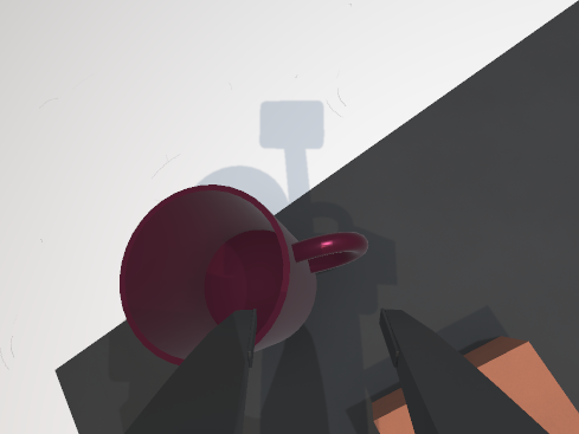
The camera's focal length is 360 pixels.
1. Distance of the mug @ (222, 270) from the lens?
Roughly 26.0 cm
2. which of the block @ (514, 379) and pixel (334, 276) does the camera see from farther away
Pixel (334, 276)
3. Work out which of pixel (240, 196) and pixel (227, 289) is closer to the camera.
Pixel (240, 196)
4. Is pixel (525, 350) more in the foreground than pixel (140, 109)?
Yes
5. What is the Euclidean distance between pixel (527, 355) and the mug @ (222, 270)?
Roughly 18.6 cm
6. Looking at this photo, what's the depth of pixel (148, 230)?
Roughly 18.3 cm
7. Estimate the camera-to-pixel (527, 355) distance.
Roughly 18.2 cm
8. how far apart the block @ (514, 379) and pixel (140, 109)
Roughly 32.4 cm
